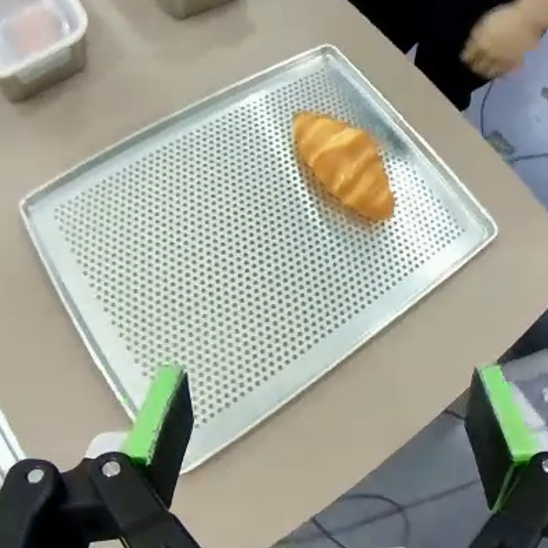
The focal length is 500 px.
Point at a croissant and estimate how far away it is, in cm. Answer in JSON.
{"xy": [340, 152], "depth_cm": 47.4}
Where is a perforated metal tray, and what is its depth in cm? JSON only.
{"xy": [196, 251], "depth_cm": 46.0}
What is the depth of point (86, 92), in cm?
51.0
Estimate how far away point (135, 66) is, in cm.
53.6
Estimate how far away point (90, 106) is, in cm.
50.4
